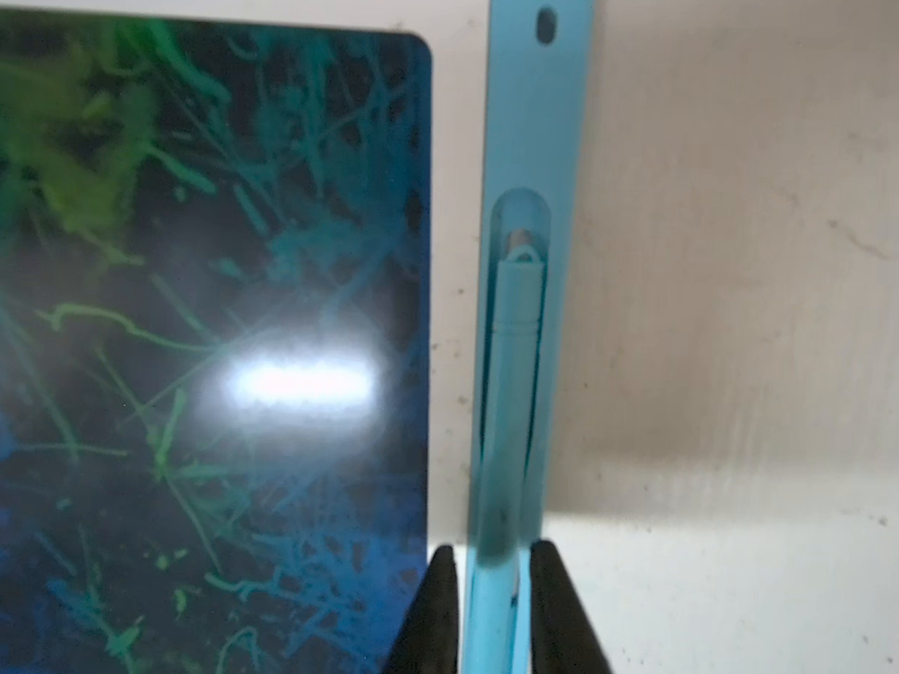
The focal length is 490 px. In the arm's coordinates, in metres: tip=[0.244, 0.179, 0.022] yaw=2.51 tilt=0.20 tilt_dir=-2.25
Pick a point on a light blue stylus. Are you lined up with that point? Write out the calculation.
Light blue stylus: pixel (519, 277)
Where the gripper would land: (483, 536)
Gap right in the picture ≈ 0.006 m
Gap up in the picture ≈ 0.054 m
Picture right, in the arm's axes = (cos(yaw), sin(yaw)) = (cos(2.51), sin(2.51)) = (-0.807, 0.590)
Picture up, in the arm's axes = (-sin(yaw), cos(yaw)) = (-0.590, -0.807)
Move = gap right × picture right + gap up × picture up = 0.006 × (-0.807, 0.590) + 0.054 × (-0.590, -0.807) = (-0.037, -0.040) m
New position = tip + move = (0.244, 0.179) + (-0.037, -0.040) = (0.207, 0.139) m
Distance to move = √((-0.037)² + (-0.040)²) = 0.054 m
Lined up (within 0.02 m)? 0.054 ≥ 0.02, so no
